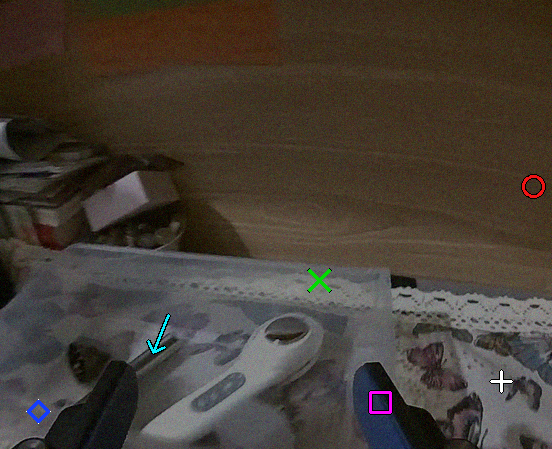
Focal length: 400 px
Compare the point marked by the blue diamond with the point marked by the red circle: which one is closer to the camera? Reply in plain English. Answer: The point marked by the blue diamond, I think.
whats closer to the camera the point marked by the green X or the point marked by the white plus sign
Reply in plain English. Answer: The closer one is the point marked by the white plus sign.
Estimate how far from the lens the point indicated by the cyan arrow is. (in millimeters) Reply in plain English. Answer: The camera is 285 millimeters from the point indicated by the cyan arrow.
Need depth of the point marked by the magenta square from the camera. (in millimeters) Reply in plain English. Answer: Depth: 93 millimeters.
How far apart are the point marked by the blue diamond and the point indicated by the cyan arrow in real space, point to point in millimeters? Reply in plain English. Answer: About 103 millimeters.
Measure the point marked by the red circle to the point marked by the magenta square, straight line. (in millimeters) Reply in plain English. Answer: It's about 346 millimeters.
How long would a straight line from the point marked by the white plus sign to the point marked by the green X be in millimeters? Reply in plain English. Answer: Around 183 millimeters.
